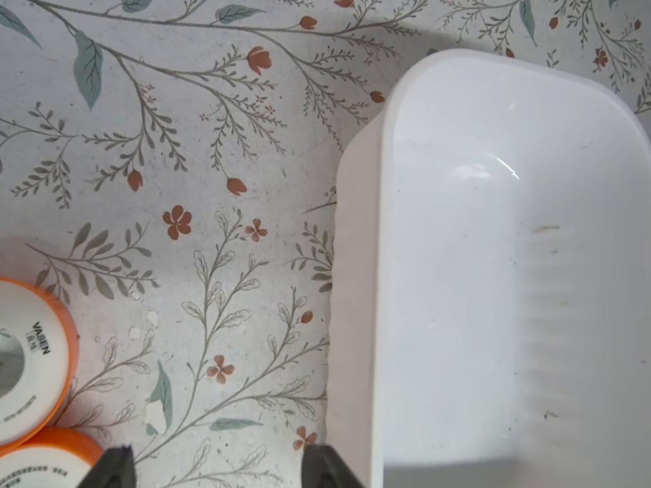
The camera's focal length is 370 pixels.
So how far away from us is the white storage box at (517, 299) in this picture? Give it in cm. Maybe 27.3 cm.
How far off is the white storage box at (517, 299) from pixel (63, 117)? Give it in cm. Best guess: 28.8 cm.
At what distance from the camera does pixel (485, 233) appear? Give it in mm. That's 269 mm.
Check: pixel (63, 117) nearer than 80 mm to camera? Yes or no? no
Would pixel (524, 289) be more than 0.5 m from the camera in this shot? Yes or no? no
